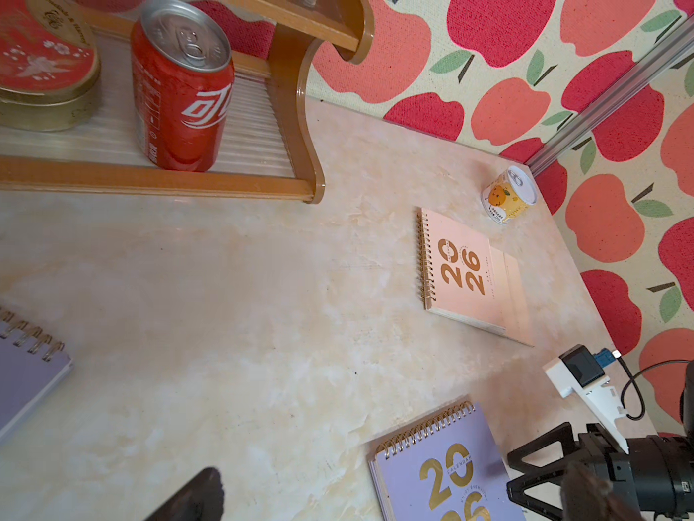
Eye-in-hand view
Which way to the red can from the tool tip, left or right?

left

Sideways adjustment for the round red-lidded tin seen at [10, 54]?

left 26.4 cm

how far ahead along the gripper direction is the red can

19.8 cm

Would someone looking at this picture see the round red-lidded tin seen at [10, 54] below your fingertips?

no

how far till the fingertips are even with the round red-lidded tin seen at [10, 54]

21.6 cm

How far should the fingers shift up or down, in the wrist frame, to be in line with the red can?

up 11.1 cm

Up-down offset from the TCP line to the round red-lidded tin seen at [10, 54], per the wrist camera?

up 12.2 cm

